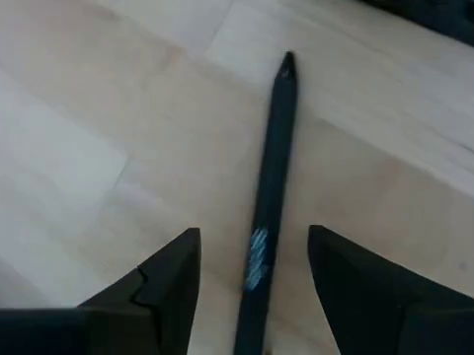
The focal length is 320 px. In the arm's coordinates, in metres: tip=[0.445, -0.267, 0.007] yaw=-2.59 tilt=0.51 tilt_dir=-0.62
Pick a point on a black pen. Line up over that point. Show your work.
Black pen: pixel (268, 213)
Where the gripper would land: (254, 235)
Offset right in the image ≈ 0.005 m
Offset up in the image ≈ 0.009 m
Image right, in the arm's axes = (cos(yaw), sin(yaw)) = (cos(-2.59), sin(-2.59)) = (-0.852, -0.524)
Image up, in the arm's axes = (-sin(yaw), cos(yaw)) = (0.524, -0.852)
Move = offset right * image right + offset up * image up = 0.005 * (-0.852, -0.524) + 0.009 * (0.524, -0.852) = (0.000, -0.010) m
Target = tip + move = (0.445, -0.267) + (0.000, -0.010) = (0.445, -0.277) m
Distance to move = sqrt(0.000^2 + (-0.010)^2) = 0.010 m
Already lined up (within 0.02 m)? 0.010 < 0.02, so yes
